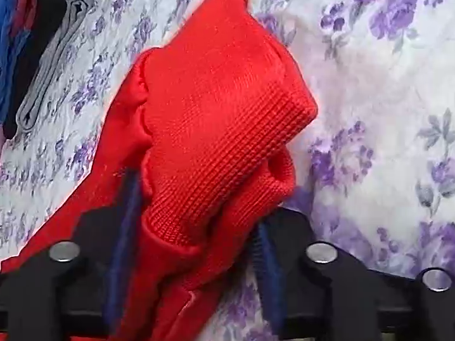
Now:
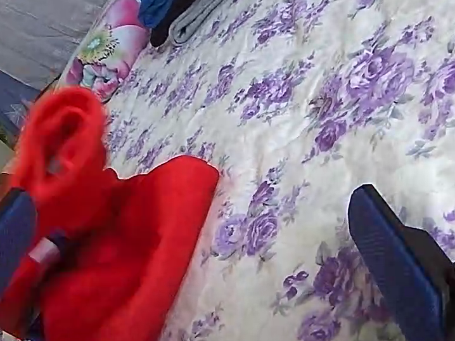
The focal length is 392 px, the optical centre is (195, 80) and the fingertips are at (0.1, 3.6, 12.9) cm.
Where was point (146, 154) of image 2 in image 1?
[27, 234]
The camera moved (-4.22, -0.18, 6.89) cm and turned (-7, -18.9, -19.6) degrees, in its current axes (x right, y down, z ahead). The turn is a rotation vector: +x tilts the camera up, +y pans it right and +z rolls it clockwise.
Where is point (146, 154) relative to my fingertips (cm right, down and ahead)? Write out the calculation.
In image 1: (27, 234)
Lens distortion: too large to triangulate
Depth ~ 38.7 cm
Right of the camera ~ -4.9 cm
Down from the camera ~ 7.5 cm
From the fingertips = (right, down, depth) - fingertips = (-4.9, 7.5, 38.7) - (0.1, 3.6, 12.9) = (-5.0, 3.9, 25.8) cm
Between the fingers? no
